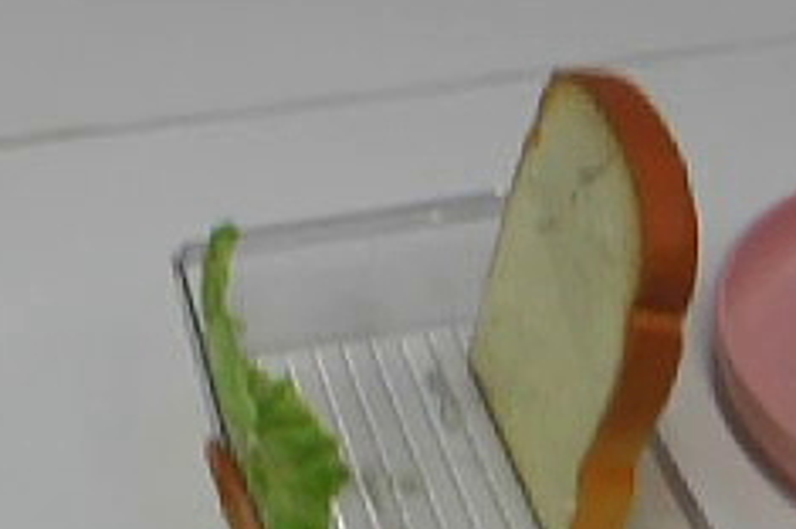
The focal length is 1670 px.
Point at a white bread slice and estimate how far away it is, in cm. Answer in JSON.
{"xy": [594, 249], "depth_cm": 50.3}
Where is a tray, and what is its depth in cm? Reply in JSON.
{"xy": [353, 306], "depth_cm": 63.1}
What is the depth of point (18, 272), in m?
0.68
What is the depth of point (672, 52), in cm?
78.2
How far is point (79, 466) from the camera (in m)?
0.59
